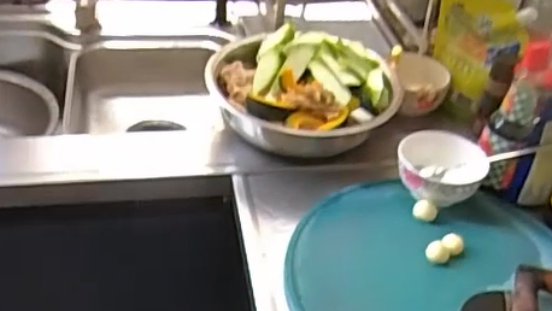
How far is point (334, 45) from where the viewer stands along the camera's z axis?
101.0cm

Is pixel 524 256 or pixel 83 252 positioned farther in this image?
pixel 83 252

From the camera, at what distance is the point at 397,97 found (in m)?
0.950

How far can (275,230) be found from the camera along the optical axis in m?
0.849

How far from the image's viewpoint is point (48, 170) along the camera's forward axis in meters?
0.880

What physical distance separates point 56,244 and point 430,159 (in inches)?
22.81

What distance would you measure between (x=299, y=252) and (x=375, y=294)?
10.8 centimetres

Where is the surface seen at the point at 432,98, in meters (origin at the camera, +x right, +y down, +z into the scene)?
(0.239, -0.087, 1.022)

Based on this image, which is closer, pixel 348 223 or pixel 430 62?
pixel 348 223

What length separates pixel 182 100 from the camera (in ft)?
4.237

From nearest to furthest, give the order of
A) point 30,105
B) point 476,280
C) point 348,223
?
point 476,280
point 348,223
point 30,105

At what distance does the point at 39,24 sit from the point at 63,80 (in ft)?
0.361

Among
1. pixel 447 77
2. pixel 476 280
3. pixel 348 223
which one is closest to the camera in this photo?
pixel 476 280

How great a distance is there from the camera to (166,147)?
93.6 cm

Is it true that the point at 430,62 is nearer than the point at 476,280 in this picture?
No

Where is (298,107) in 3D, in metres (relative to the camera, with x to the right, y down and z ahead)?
(0.030, -0.064, 0.905)

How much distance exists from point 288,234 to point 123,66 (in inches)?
22.70

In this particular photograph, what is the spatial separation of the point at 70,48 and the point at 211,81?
15.36 inches

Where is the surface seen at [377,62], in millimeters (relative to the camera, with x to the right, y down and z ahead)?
(153, -140, 1003)

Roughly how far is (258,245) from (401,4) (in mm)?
564

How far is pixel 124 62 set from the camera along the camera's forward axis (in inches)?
49.38

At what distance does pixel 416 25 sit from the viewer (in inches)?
45.27

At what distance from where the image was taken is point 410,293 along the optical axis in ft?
2.475
